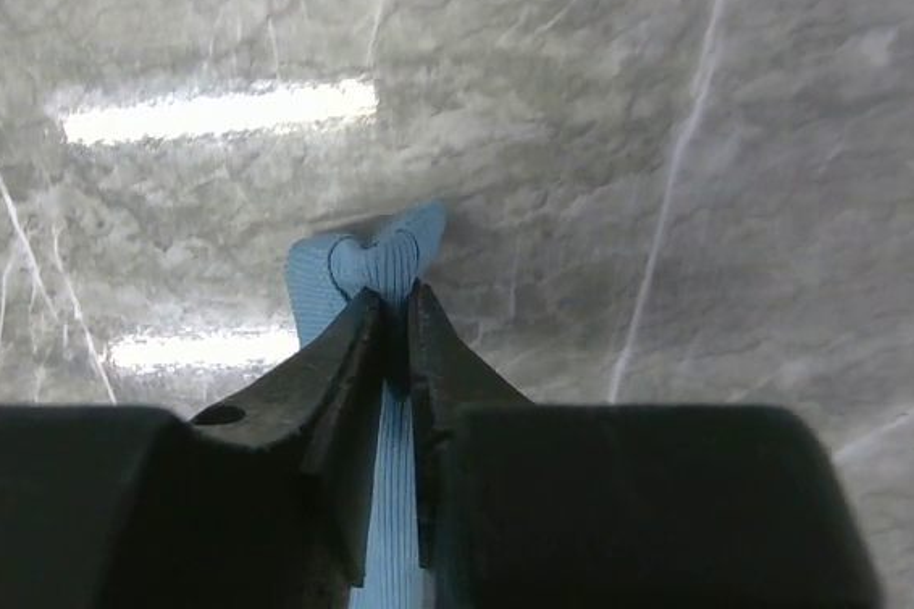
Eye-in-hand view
Q: The gripper needs to line up with the teal cloth at [331, 268]; what side-to-side move does that take? Measure in inches. Format: JSON Use signs: + is right.
A: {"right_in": -0.6}
Q: The teal cloth at [331, 268]: how far in front of the fingers, along the direction the hand points? Measure in inches. Format: JSON
A: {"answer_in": 0.4}
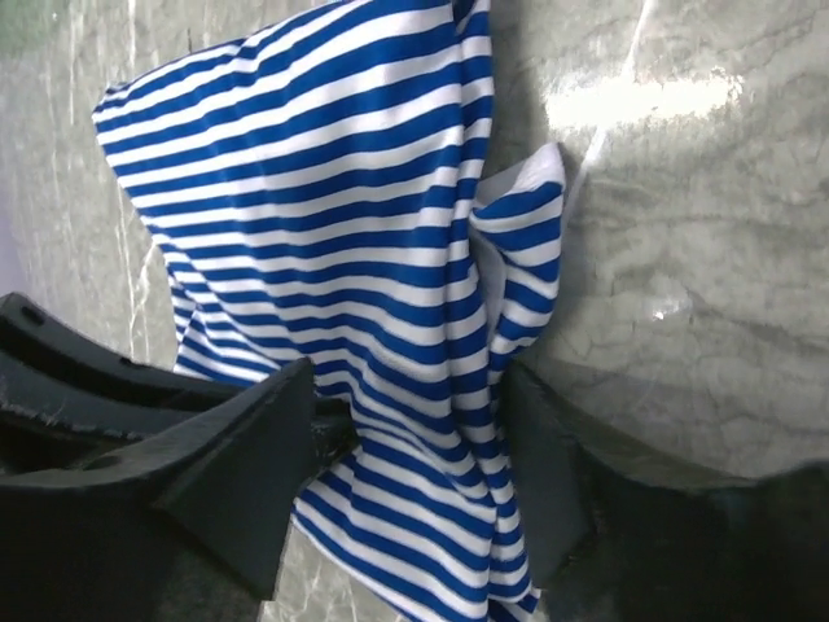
Q: The gripper needs to line up with the striped cloth at [298, 161]; what side-to-side move does that take? Measure in inches. Format: JSON Positive means right.
A: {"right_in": -1.2}
Q: The striped cloth at [298, 161]: how far in front of the fingers, along the direction the hand points? Measure in inches. Format: JSON
A: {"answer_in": 1.7}
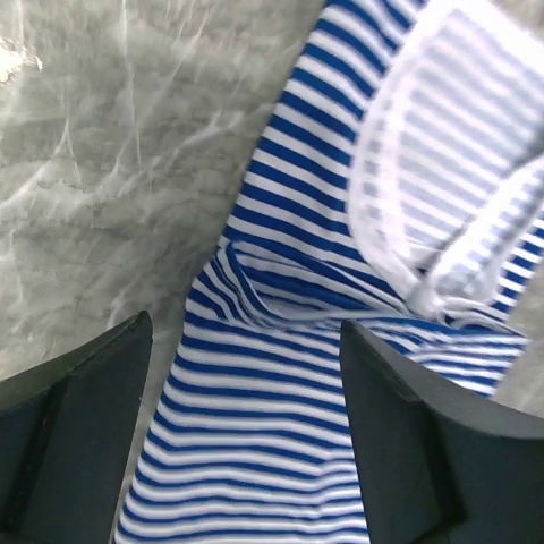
Q: The gripper needs to line up with the striped cloth at [421, 164]; what side-to-side move does that take? Measure in inches. Format: JSON Positive means right.
A: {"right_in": 3.3}
Q: The striped cloth at [421, 164]: how far in front of the fingers, along the direction the hand points? Measure in inches. Format: JSON
A: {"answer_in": 4.0}
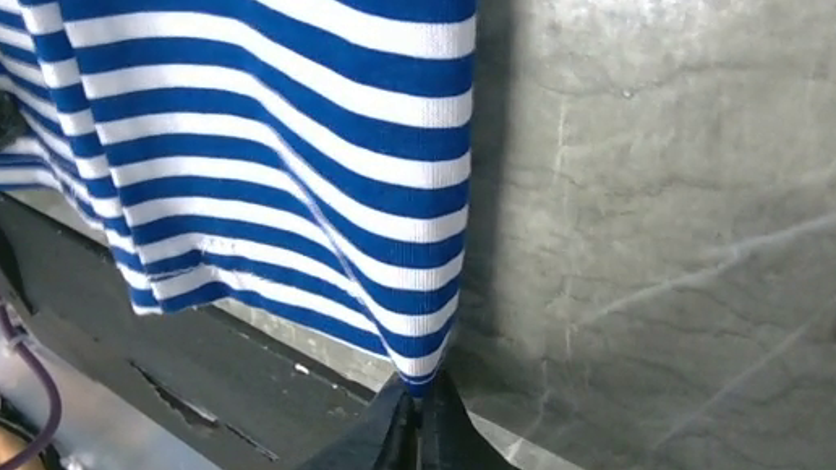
Q: The gripper needs to line up with the striped cloth at [243, 89]; what side-to-side move does that take? Measure in inches. Format: JSON Positive means right.
A: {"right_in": -1.2}
Q: The striped cloth at [243, 89]: how far in front of the fingers, along the direction the hand points? Measure in inches. Format: JSON
A: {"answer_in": 0.8}
